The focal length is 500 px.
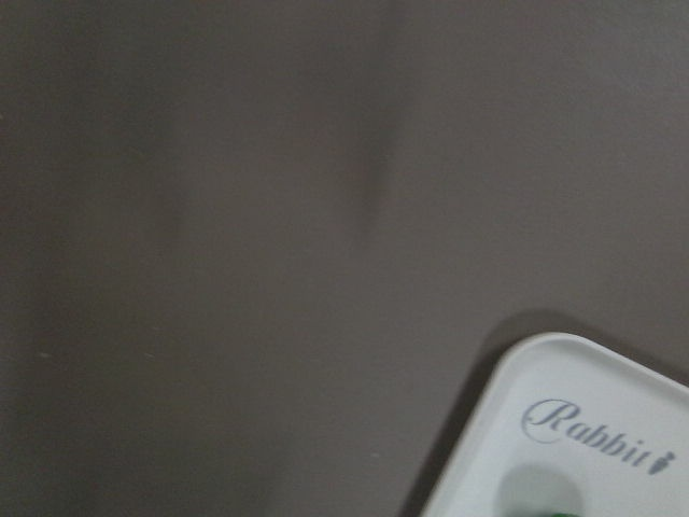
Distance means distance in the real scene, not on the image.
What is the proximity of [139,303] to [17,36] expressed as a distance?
129 mm

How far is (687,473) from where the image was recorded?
25.2 centimetres

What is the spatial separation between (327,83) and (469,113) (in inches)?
2.59

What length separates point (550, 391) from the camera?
245 mm

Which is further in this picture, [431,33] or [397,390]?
[397,390]

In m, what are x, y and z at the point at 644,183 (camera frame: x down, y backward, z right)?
(-0.036, -0.234, 0.140)

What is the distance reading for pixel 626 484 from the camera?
0.252 m

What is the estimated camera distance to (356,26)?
0.221 m

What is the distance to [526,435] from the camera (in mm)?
247

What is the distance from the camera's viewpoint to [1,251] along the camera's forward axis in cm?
23.1

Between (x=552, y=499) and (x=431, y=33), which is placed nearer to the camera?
(x=431, y=33)

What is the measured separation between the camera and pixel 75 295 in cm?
23.4

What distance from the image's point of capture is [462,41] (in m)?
0.223

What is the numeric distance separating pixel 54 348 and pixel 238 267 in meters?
0.096

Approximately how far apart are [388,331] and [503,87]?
0.406 ft

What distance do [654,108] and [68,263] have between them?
0.280m

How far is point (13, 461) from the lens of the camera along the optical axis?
24.5 centimetres

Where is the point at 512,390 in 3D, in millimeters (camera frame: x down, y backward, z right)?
(63, -244, 82)

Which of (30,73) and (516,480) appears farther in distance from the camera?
(516,480)

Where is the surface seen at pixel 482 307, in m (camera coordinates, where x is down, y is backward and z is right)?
(0.022, -0.239, 0.066)
